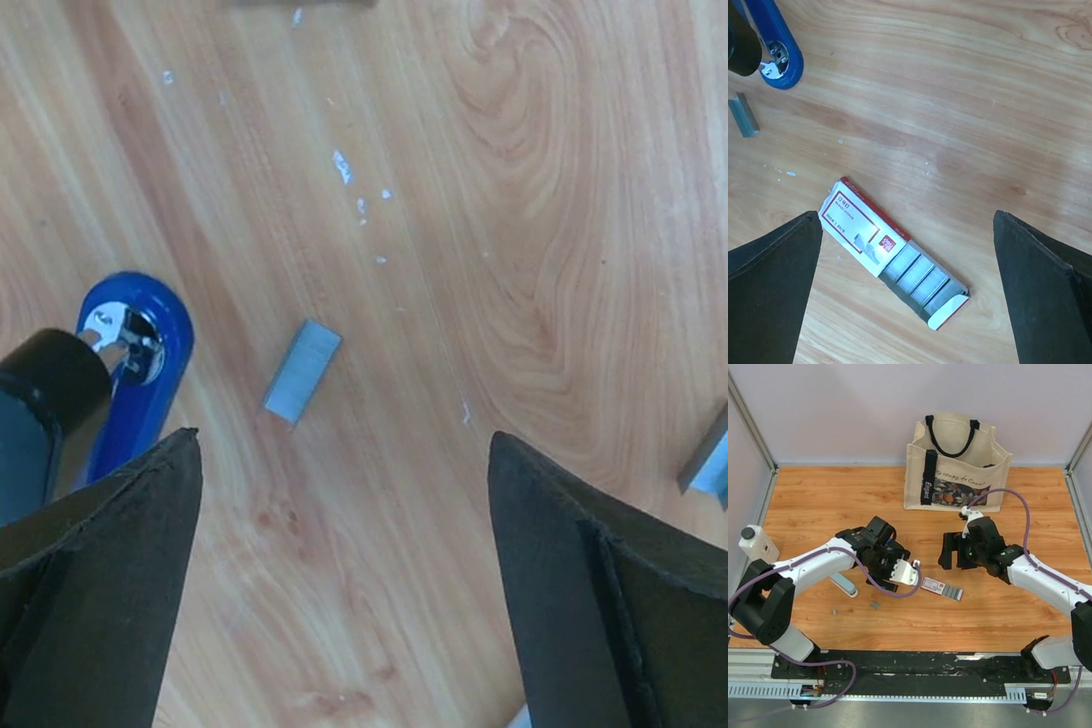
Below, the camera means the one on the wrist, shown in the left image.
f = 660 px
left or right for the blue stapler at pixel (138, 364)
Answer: Easy: left.
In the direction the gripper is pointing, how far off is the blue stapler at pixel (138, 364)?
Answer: 47mm forward.
